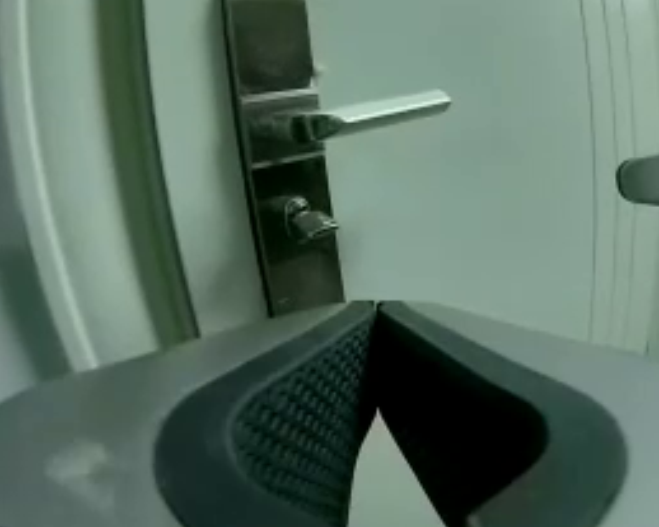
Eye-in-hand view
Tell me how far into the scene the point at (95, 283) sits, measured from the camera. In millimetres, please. The point at (95, 283) sits about 290 millimetres away.
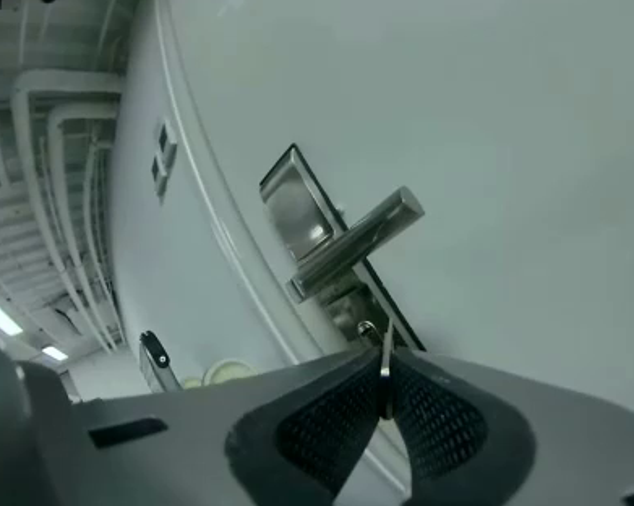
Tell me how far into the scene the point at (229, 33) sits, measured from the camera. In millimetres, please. The point at (229, 33) sits about 280 millimetres away.
